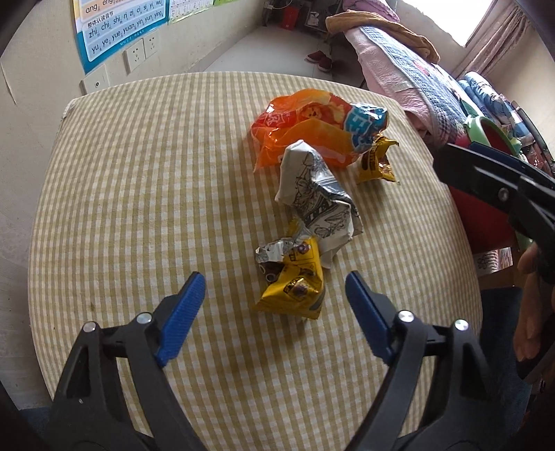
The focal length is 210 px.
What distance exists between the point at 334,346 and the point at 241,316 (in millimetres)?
74

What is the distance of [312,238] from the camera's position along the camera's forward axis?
4.95 inches

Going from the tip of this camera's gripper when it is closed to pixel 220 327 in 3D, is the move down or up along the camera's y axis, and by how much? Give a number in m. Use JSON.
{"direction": "down", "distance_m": 0.039}

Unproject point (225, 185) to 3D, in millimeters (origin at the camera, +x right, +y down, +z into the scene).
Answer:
(-41, -26, 169)

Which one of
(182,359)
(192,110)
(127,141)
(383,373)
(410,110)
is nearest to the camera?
(182,359)

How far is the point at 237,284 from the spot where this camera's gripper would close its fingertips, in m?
0.030

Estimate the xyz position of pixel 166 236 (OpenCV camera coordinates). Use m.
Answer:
(-0.080, 0.014, 0.141)

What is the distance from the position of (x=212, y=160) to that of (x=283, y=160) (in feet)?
0.245

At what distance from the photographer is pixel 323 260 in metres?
0.147

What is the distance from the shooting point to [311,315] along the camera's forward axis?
126mm

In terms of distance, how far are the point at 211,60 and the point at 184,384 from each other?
135.5cm

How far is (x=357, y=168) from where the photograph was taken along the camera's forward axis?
0.699 ft

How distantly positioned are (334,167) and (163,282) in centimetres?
18.2

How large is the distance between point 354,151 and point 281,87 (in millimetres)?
143

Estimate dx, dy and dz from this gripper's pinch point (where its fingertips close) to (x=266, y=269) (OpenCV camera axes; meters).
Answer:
(-0.006, -0.001, 0.006)

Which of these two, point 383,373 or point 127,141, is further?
point 127,141

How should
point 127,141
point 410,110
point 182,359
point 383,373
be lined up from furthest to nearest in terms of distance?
1. point 410,110
2. point 127,141
3. point 383,373
4. point 182,359

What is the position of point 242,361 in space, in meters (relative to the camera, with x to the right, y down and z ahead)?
(-0.023, 0.097, 0.119)

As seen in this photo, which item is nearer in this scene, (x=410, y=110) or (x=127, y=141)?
(x=127, y=141)

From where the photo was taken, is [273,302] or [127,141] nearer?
[273,302]

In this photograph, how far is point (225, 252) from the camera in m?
0.148

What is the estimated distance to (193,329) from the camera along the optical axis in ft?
0.396

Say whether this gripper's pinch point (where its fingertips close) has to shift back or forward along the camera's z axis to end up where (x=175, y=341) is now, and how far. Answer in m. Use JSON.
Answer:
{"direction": "back", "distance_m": 0.063}

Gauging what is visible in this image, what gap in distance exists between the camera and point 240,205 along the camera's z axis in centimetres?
16.5

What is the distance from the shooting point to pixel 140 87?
19.5 cm

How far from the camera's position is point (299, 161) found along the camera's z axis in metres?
0.132

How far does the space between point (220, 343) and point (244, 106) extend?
0.226 meters
